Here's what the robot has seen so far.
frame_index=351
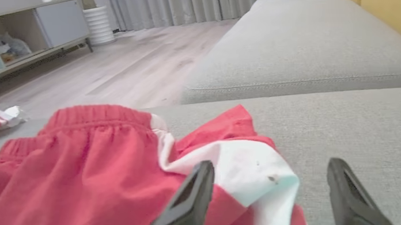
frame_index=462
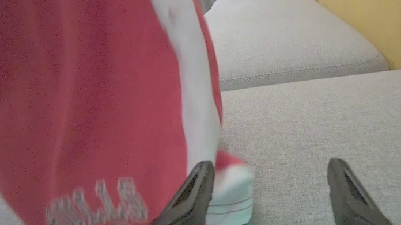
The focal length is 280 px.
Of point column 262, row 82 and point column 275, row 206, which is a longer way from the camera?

point column 262, row 82

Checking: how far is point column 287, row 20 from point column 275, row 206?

0.76 m

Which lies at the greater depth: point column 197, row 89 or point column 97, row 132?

point column 97, row 132

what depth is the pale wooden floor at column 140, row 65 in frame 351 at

2.32 m

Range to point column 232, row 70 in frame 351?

0.63 m

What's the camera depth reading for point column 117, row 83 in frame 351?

2.01 m

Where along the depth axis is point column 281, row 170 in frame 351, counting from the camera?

0.14 m

